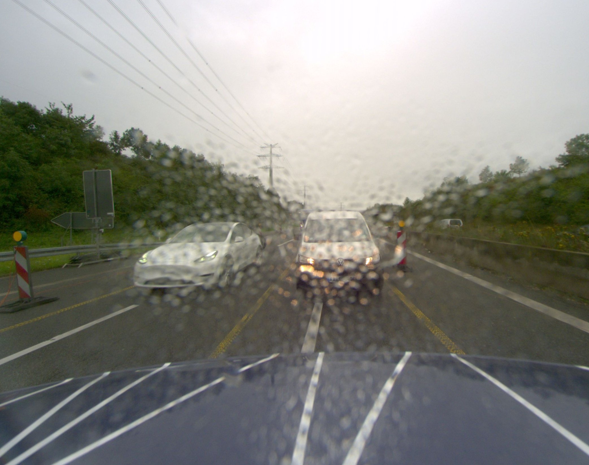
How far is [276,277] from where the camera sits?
7953 mm

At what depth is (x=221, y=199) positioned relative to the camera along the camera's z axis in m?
48.5

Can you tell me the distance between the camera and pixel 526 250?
574 centimetres

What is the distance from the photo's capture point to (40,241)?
2454 centimetres

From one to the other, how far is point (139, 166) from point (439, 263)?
1704 inches

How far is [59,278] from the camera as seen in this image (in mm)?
9432

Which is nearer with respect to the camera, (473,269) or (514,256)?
(514,256)

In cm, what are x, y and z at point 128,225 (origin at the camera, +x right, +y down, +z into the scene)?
(-1782, -78, 3031)

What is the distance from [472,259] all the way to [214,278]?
7.70 metres

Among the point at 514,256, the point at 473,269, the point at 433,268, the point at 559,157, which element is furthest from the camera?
the point at 559,157

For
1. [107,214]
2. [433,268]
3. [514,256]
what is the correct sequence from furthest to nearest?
1. [107,214]
2. [433,268]
3. [514,256]

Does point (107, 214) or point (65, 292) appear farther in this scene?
point (107, 214)

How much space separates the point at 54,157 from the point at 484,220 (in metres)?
72.2

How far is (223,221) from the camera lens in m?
42.8

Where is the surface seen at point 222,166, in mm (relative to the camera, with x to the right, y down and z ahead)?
(-19819, -18725, 74378)

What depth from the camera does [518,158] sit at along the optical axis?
2475 inches

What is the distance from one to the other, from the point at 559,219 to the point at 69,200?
66.6 m

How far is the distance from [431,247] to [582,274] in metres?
7.41

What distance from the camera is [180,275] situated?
5.53m

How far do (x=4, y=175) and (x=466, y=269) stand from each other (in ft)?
112

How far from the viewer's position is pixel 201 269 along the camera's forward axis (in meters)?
5.72

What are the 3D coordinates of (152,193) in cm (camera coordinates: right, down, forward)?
(-1786, -511, 3496)

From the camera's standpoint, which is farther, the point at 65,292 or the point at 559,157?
the point at 559,157
